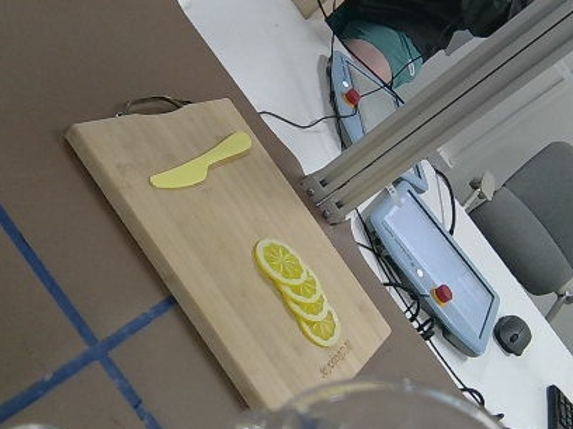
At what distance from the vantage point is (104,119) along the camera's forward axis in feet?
1.936

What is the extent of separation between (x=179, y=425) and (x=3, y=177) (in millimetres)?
230

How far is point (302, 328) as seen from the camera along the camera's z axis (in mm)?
621

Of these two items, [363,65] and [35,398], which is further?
[363,65]

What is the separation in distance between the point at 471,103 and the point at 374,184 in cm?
14.4

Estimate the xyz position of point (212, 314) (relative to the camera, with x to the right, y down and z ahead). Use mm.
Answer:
(-62, 85, 550)

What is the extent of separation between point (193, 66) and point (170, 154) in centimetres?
18.9

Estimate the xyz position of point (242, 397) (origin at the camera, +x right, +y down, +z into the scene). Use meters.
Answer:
(-0.037, 0.153, 0.544)

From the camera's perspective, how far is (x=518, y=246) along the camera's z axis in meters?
2.203

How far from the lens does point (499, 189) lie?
7.233 feet

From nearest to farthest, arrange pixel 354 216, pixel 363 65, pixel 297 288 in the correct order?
1. pixel 297 288
2. pixel 354 216
3. pixel 363 65

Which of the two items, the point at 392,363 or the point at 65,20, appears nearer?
the point at 65,20

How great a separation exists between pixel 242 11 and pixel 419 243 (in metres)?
0.531

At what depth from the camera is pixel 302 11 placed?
1.400m

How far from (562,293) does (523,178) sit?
44.1cm

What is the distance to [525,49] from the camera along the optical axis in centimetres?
63.3

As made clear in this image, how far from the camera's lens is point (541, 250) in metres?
2.200

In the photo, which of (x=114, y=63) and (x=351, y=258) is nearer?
(x=114, y=63)

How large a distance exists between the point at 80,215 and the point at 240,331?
0.165m

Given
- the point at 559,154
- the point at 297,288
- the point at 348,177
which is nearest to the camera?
the point at 297,288

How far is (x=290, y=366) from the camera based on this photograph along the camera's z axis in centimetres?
58.1

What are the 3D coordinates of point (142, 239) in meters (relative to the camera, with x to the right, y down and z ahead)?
(-0.121, 0.021, 0.554)

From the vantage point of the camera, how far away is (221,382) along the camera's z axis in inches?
21.26
